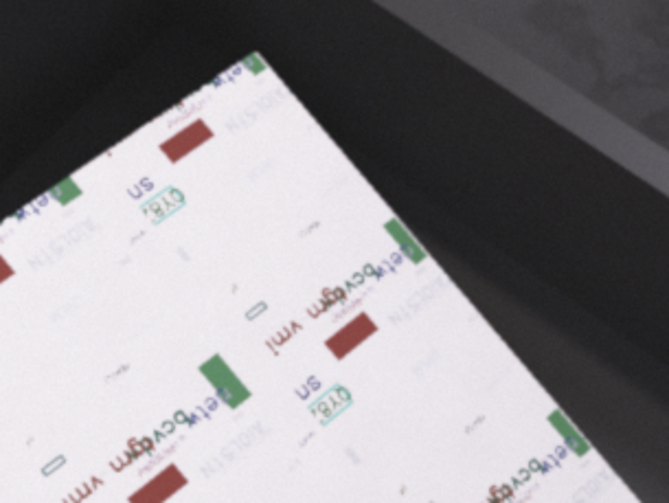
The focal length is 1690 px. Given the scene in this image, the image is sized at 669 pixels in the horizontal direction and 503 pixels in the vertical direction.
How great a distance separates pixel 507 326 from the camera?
0.45 meters

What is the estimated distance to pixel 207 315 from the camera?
13.46 inches

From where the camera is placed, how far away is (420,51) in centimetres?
41.6

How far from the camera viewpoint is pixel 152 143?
353mm

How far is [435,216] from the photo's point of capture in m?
0.47

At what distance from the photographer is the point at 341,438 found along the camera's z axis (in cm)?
34.1

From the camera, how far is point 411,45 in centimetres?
41.7

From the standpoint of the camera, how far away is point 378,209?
363 millimetres

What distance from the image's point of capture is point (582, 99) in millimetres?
399
